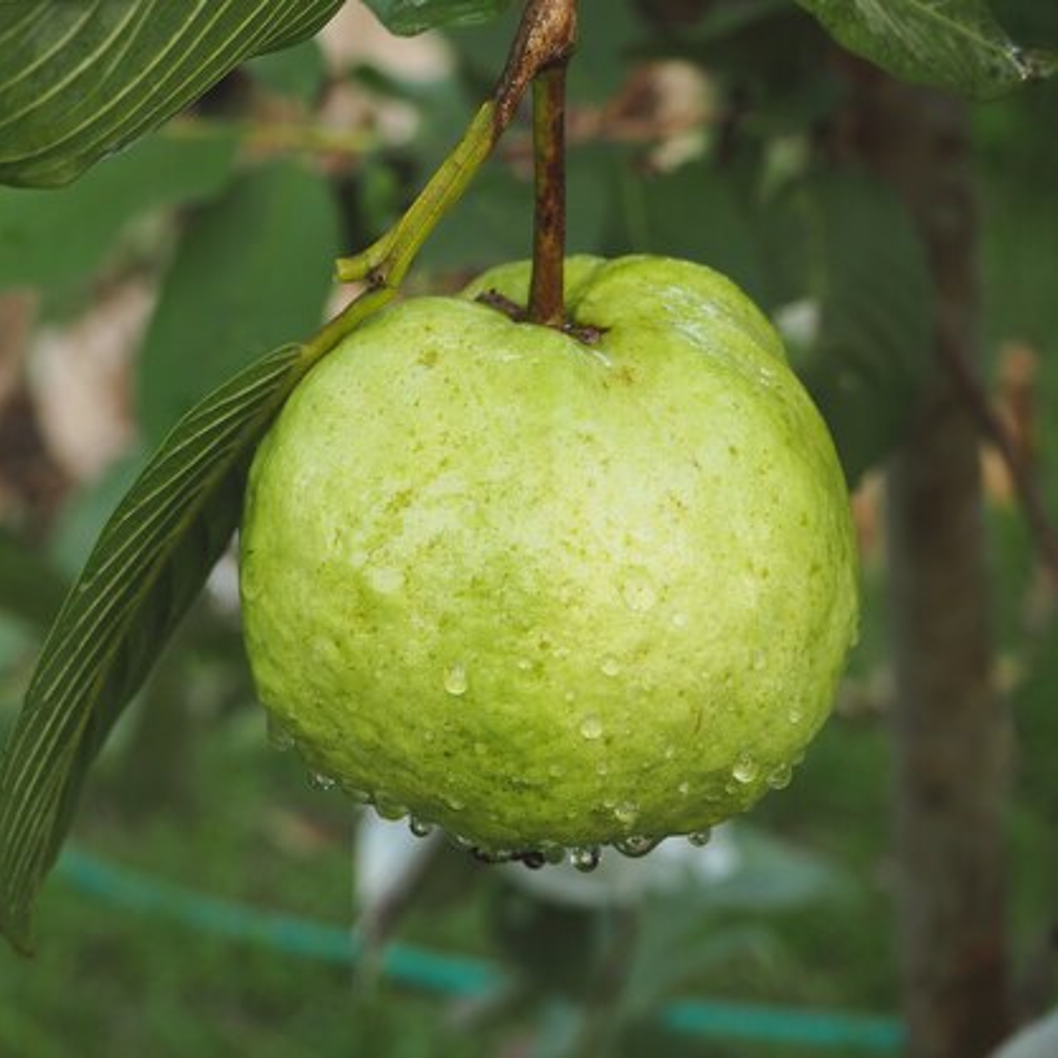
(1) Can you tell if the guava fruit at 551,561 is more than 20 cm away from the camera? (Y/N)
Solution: Y
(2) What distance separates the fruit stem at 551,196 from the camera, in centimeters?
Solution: 41.3 cm
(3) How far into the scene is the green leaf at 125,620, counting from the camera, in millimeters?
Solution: 447 mm
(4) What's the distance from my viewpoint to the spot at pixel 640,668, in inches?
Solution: 16.0 in
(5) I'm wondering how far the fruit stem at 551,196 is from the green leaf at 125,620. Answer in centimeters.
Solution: 9.2 cm
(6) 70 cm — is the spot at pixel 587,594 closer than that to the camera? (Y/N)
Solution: Y
